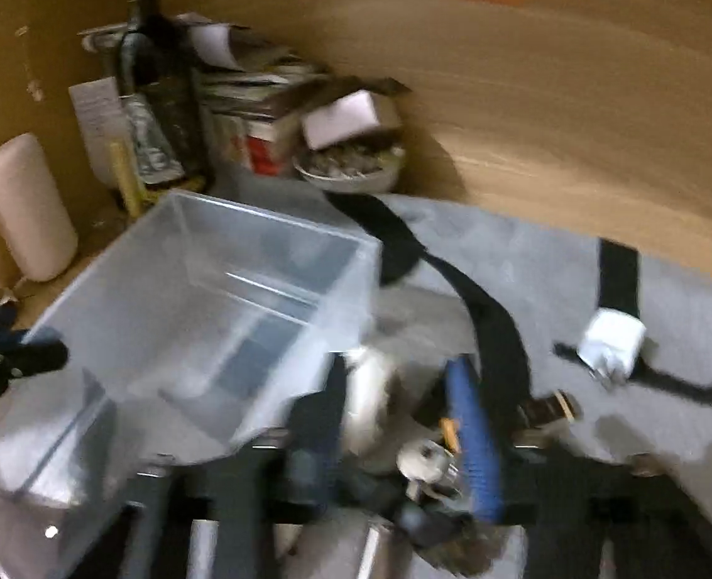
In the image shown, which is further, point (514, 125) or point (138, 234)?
point (514, 125)

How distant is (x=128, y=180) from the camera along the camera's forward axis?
1.215ft

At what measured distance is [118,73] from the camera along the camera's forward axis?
0.816ft

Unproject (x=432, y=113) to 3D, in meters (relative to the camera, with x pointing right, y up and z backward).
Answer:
(0.075, 0.179, -0.360)

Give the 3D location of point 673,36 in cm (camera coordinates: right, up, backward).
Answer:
(26.6, 21.8, -19.1)

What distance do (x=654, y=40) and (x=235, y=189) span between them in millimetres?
420

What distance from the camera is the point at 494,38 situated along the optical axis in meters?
0.282

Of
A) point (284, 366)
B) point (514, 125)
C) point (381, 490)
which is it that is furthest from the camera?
point (514, 125)

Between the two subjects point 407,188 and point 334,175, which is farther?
point 407,188

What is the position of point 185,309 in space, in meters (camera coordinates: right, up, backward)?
(-0.134, -0.017, -0.281)

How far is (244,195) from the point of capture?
361mm

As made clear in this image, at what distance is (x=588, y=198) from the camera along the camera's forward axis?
0.336 metres

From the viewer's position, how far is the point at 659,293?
252mm

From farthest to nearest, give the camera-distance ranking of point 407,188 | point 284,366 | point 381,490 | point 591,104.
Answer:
point 407,188, point 591,104, point 284,366, point 381,490

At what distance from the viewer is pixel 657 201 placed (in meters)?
0.296

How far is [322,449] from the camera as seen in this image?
84 mm

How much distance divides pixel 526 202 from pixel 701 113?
0.214m

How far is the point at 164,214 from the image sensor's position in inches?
9.57

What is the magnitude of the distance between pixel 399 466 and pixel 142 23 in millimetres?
373

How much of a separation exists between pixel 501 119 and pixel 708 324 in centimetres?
27.3

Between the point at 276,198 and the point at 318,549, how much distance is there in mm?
292

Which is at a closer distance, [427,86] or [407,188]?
[427,86]

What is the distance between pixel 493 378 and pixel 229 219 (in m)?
0.204
